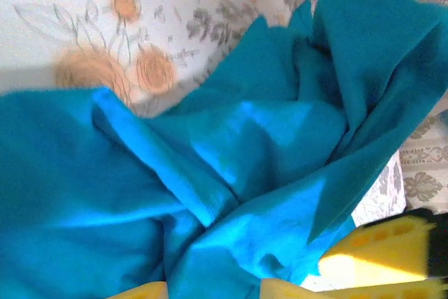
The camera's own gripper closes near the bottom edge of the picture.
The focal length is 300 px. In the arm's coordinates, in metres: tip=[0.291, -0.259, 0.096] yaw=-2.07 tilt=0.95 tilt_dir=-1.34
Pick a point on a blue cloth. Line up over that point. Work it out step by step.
Blue cloth: at (91, 200)
Going straight down, the gripper lands at: (104, 271)
Error right in the picture ≈ -0.012 m
Error up in the picture ≈ 0.033 m
Picture right, in the arm's axes = (cos(yaw), sin(yaw)) = (cos(-2.07), sin(-2.07)) = (-0.479, -0.878)
Picture up, in the arm's axes = (-sin(yaw), cos(yaw)) = (0.878, -0.479)
Move = error right × picture right + error up × picture up = -0.012 × (-0.479, -0.878) + 0.033 × (0.878, -0.479) = (0.035, -0.005) m
Target = tip + move = (0.291, -0.259) + (0.035, -0.005) = (0.326, -0.264) m
Length of the move = √(0.035² + (-0.005)²) = 0.035 m
Lined up before moving (within 0.02 m)? 0.035 ≥ 0.02, so no
